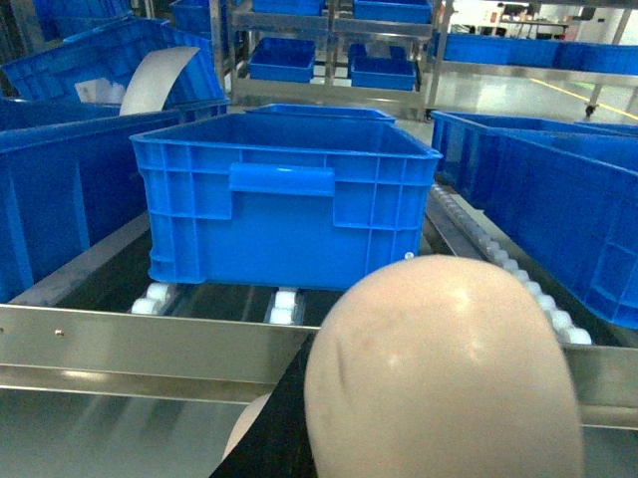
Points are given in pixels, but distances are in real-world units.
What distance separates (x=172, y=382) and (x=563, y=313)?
1.438 feet

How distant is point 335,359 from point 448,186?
1130mm

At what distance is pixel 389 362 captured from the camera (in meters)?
0.076

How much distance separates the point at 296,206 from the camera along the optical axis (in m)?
0.419

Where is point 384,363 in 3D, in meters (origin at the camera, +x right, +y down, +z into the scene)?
(0.011, 0.022, 0.077)

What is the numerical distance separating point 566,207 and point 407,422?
21.55 inches

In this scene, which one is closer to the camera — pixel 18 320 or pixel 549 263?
pixel 18 320

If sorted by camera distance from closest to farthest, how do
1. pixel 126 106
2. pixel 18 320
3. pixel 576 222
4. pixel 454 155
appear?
pixel 18 320 < pixel 576 222 < pixel 126 106 < pixel 454 155

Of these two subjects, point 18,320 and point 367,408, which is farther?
point 18,320

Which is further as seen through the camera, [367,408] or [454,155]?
[454,155]

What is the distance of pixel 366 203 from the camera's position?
41.6 cm

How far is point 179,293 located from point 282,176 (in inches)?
7.99

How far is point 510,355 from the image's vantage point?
0.073 metres

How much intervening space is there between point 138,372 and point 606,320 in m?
0.501

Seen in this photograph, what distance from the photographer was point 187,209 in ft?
1.395

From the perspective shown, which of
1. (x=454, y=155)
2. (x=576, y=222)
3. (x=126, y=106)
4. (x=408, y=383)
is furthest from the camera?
(x=454, y=155)

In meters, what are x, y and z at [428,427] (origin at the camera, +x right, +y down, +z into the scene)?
(0.017, 0.031, 0.069)

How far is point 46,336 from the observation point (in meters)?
0.378

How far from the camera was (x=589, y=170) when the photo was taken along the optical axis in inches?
18.63

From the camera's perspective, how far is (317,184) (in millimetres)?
392

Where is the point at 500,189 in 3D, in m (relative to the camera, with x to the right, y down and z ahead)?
(0.319, -0.113, 0.738)

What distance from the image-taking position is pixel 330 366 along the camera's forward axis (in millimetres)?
83

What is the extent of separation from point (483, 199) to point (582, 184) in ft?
1.094
